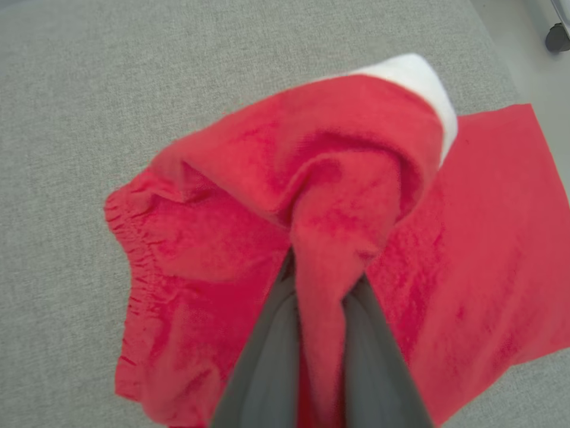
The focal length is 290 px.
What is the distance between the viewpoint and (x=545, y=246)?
178mm

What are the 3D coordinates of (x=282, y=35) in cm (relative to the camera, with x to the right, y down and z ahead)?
(-0.2, -13.8, 22.4)

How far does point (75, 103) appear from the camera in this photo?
0.686 ft

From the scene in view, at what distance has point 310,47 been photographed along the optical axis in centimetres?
22.2

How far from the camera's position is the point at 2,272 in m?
0.18

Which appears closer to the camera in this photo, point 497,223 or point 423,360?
point 423,360

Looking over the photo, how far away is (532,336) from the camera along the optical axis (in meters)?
0.17

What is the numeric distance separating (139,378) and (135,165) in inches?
5.09

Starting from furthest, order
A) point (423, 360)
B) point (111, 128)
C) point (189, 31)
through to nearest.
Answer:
point (189, 31), point (111, 128), point (423, 360)

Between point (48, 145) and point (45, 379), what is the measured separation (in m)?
0.15

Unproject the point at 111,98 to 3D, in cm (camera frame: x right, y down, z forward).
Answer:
(-12.1, -8.0, 20.9)

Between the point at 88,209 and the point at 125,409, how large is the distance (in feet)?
0.40

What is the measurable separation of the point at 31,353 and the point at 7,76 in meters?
0.20

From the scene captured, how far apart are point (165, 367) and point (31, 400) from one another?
8.6 cm

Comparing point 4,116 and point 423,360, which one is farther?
point 4,116

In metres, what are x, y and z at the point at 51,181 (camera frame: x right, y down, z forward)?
(-0.151, -0.021, 0.196)

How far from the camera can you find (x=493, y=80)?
221 millimetres

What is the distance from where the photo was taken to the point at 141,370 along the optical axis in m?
0.17

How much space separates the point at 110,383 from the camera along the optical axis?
0.570ft

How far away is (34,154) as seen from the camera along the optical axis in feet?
0.66

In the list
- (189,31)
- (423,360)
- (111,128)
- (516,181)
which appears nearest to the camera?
(423,360)

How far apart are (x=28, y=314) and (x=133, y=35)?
203mm

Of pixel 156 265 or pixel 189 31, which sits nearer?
pixel 156 265
